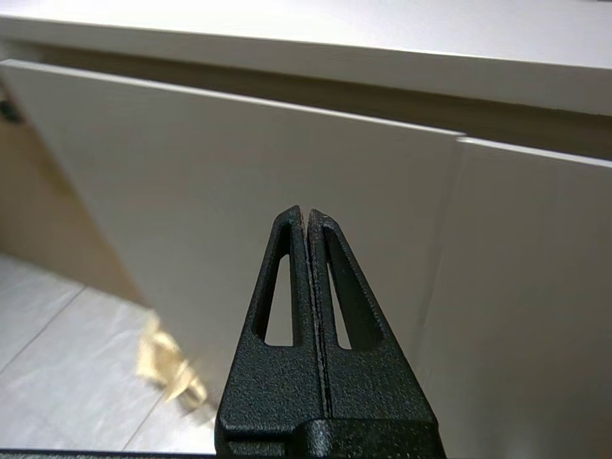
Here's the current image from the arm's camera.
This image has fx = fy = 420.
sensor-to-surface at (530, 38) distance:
24.3 cm.
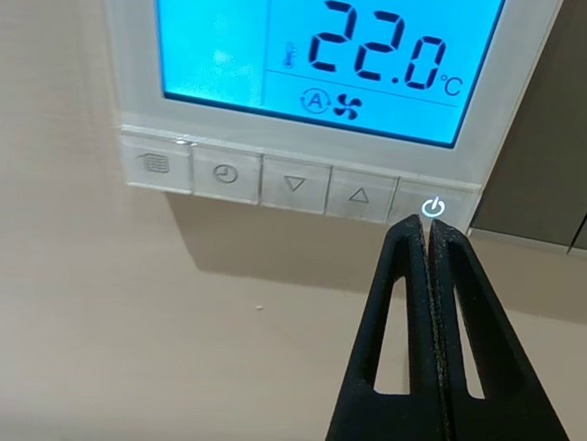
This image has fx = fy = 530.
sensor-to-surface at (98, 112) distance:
14.4 cm.
